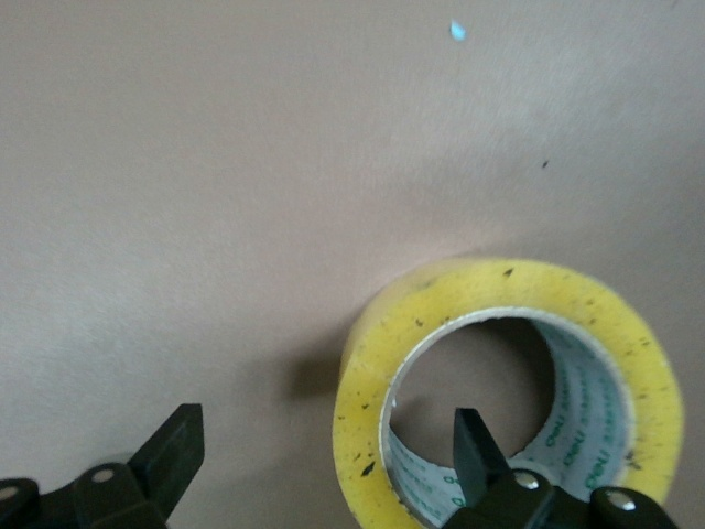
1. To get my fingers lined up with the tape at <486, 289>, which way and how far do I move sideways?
Right: 0.050 metres
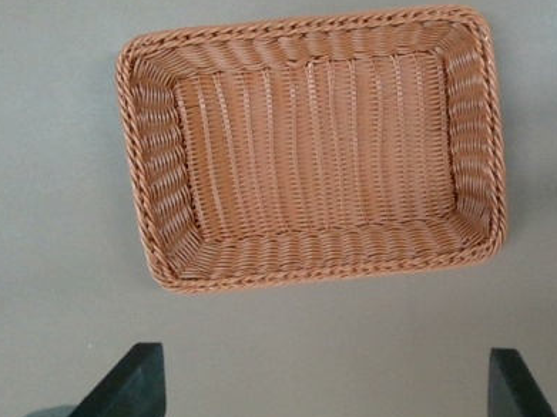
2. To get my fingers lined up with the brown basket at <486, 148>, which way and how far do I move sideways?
Right: 0.128 metres
